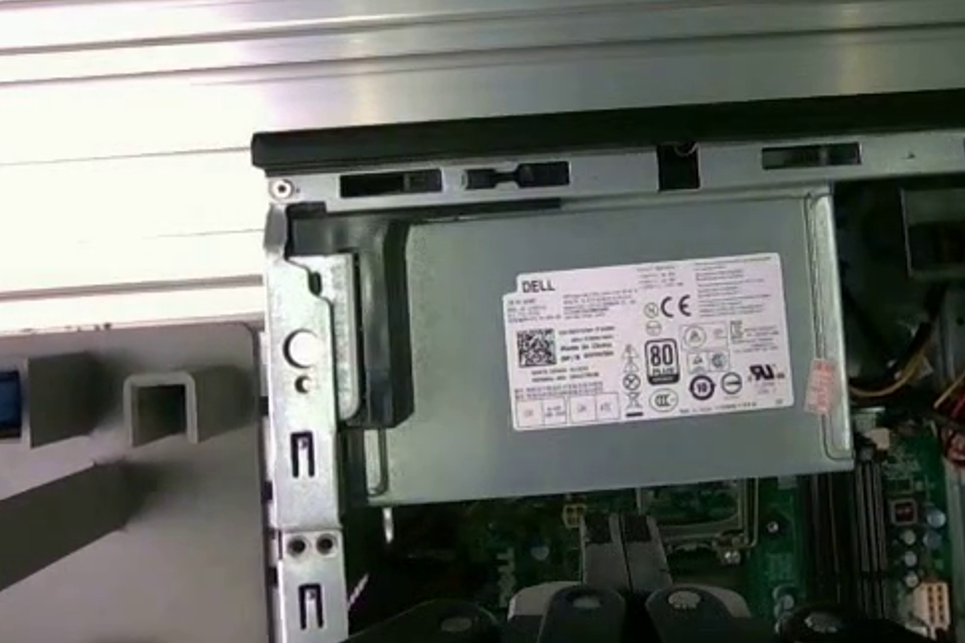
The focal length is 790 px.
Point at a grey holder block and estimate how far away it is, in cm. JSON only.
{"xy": [201, 405], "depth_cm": 32.9}
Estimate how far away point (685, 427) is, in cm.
21.6
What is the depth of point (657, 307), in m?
0.217
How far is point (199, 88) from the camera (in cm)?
37.6
